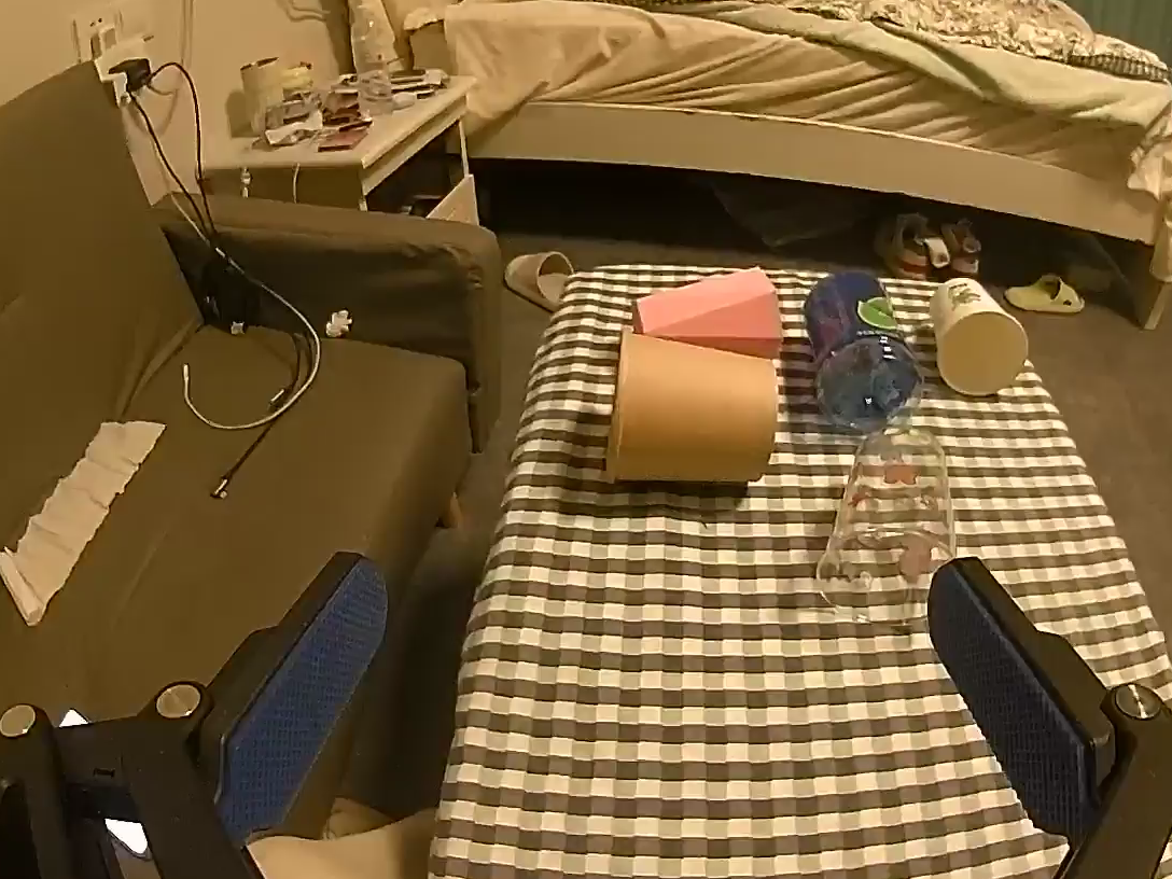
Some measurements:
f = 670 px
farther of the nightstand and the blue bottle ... the nightstand
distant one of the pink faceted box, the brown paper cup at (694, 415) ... the pink faceted box
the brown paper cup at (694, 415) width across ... 8.6 centimeters
